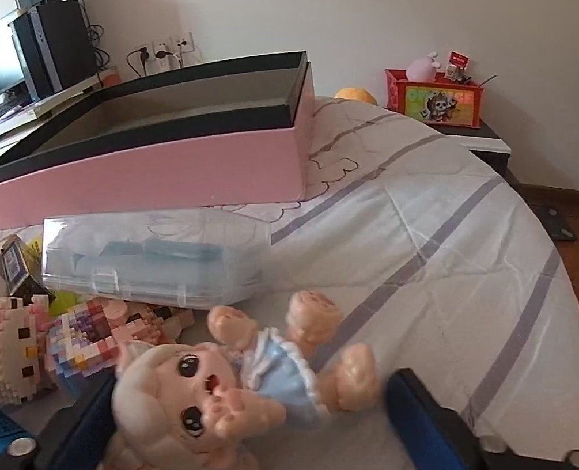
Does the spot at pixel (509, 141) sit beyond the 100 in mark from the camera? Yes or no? No
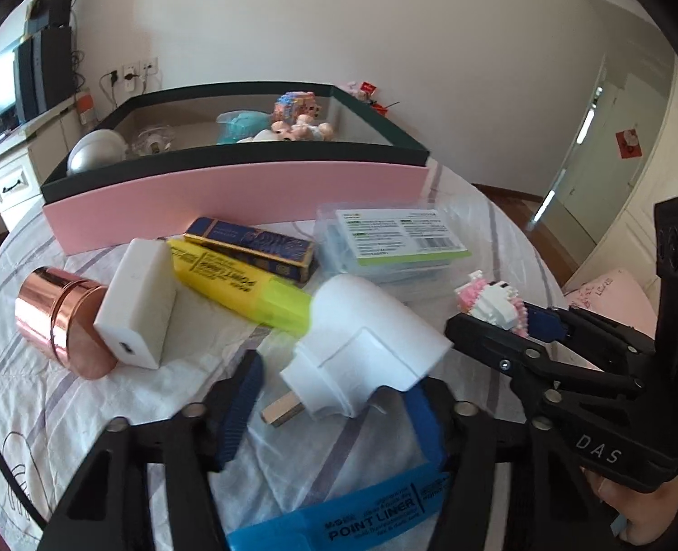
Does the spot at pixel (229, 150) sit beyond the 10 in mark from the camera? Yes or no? No
